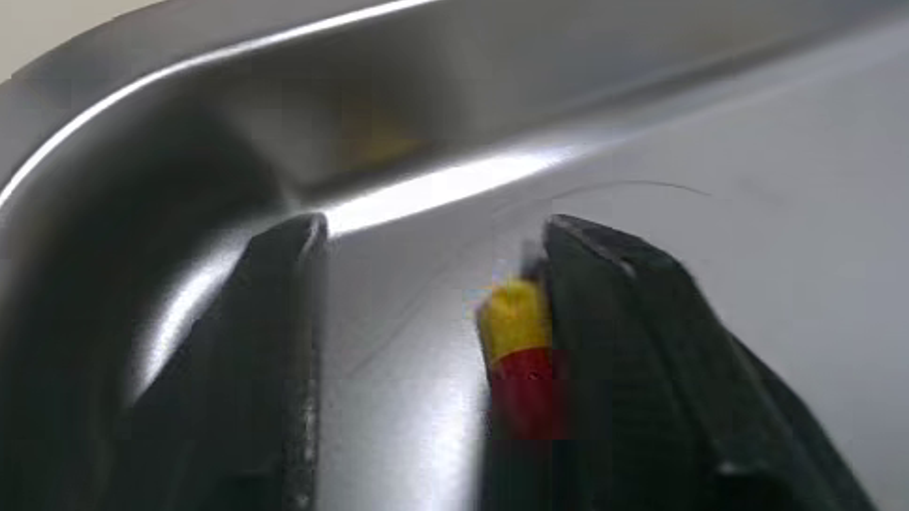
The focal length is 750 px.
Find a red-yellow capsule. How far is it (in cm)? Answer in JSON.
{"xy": [511, 320], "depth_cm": 9.9}
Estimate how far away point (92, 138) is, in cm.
8.2
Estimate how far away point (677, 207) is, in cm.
11.0
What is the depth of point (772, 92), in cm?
12.2
